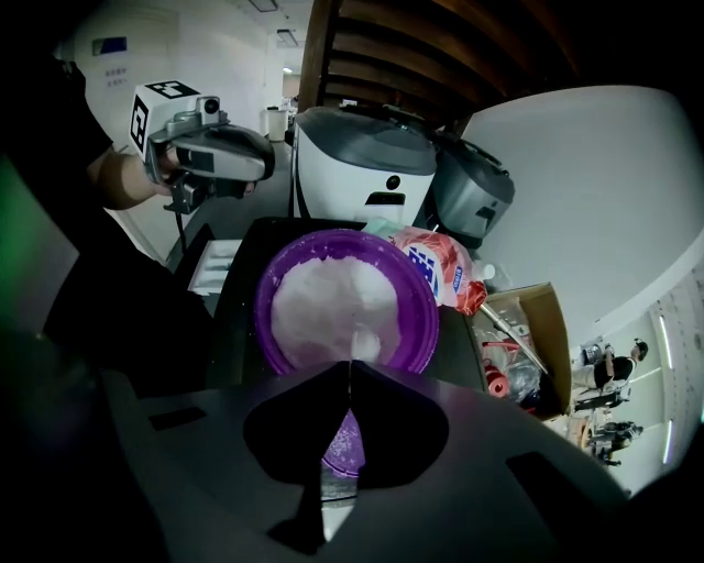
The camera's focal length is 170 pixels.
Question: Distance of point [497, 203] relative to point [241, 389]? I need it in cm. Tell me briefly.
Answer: roughly 117.3 cm

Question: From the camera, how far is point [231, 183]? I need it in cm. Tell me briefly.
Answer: About 16.2 cm from the camera.

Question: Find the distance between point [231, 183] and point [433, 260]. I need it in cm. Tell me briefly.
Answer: That's roughly 31.4 cm.

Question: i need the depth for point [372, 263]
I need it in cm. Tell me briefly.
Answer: Roughly 21.2 cm from the viewpoint.

